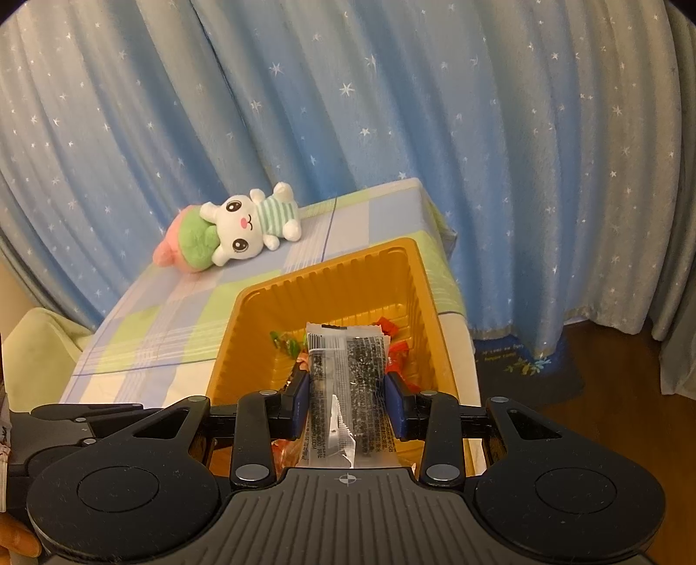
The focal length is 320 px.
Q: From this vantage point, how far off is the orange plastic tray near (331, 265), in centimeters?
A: ~35.7 centimeters
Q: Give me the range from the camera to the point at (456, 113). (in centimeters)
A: ~62.6 centimeters
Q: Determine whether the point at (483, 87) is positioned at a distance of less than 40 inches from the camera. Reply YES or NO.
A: YES
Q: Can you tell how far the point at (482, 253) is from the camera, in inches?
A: ~34.3 inches
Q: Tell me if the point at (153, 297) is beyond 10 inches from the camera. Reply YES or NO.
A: YES
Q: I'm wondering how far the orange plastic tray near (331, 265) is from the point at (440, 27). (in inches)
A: ~23.6 inches
